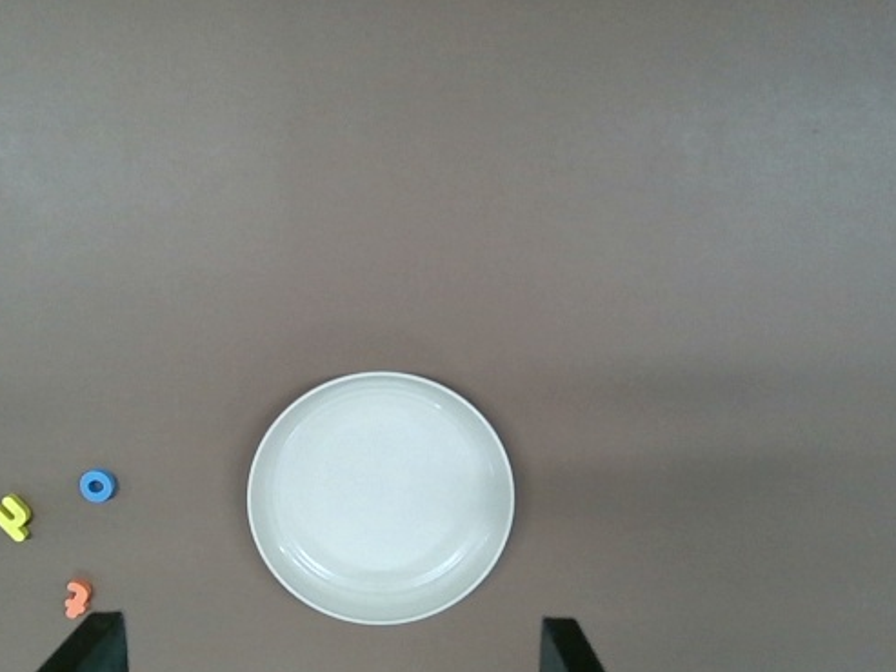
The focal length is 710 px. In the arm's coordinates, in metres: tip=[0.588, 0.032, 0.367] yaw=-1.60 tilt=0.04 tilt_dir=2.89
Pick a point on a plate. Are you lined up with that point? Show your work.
Plate: pixel (378, 478)
Spot straight below the gripper: (371, 381)
Error right in the picture ≈ 0.004 m
Error up in the picture ≈ -0.077 m
Picture right, in the arm's axes = (cos(yaw), sin(yaw)) = (cos(-1.60), sin(-1.60)) = (-0.029, -1.000)
Picture up, in the arm's axes = (-sin(yaw), cos(yaw)) = (1.000, -0.029)
Move = error right × picture right + error up × picture up = 0.004 × (-0.029, -1.000) + (-0.077) × (1.000, -0.029) = (-0.077, -0.002) m
New position = tip + move = (0.588, 0.032) + (-0.077, -0.002) = (0.511, 0.030) m
Distance to move = √((-0.077)² + (-0.002)²) = 0.077 m
Lined up (within 0.02 m)? 0.077 ≥ 0.02, so no
